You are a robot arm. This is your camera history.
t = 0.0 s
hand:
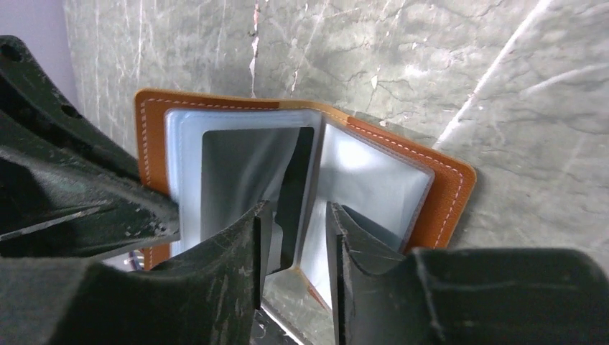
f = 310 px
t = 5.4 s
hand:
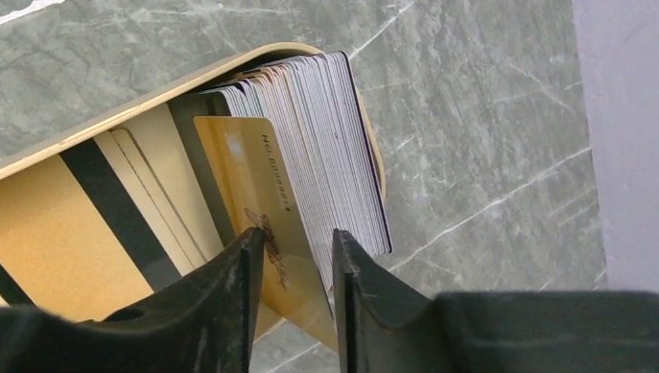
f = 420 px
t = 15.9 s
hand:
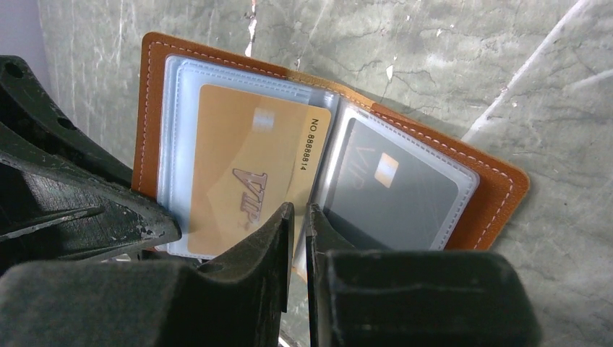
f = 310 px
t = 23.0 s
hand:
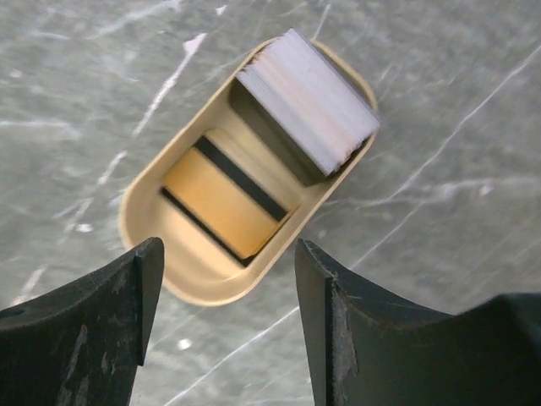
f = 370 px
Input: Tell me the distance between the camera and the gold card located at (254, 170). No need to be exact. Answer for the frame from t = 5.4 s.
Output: It's 14 centimeters away.
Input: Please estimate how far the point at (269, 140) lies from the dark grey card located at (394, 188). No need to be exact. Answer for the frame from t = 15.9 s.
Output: Approximately 6 centimeters.
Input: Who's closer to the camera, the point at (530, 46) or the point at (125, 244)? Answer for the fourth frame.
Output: I'd say the point at (125, 244).
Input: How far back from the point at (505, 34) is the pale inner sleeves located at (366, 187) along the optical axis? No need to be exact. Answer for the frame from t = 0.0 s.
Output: The pale inner sleeves located at (366, 187) sit 3 centimeters further back.
